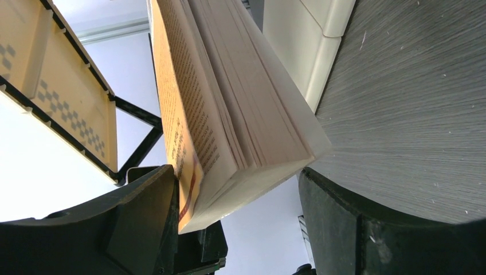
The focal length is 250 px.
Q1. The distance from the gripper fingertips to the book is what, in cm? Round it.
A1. 6 centimetres

